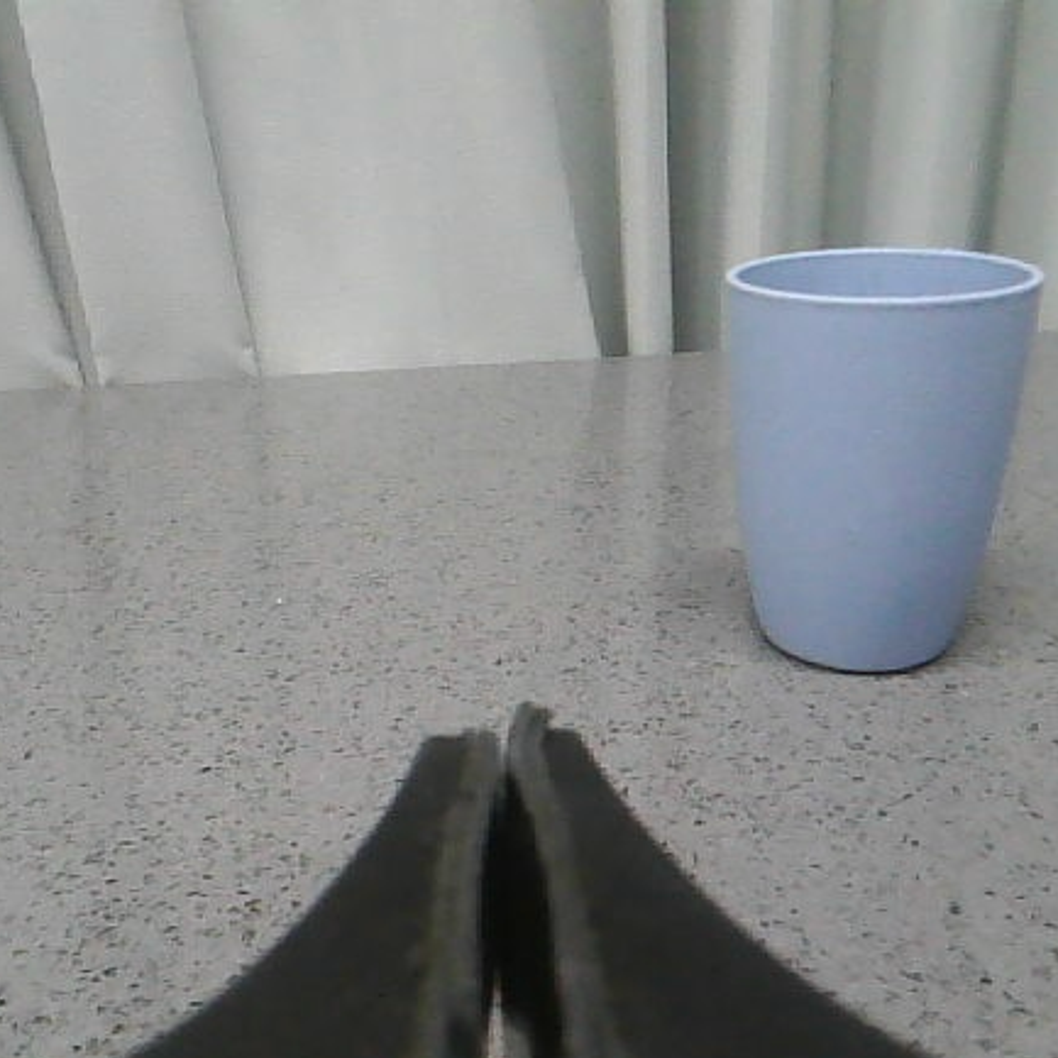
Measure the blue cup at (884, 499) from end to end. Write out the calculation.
Real size ≈ 12.0 cm
Edges: (884, 250), (884, 670)
Size in the image = 670 − 250 = 420 px
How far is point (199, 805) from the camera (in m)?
0.28
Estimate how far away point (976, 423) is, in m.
0.29
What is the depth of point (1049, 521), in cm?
43.0
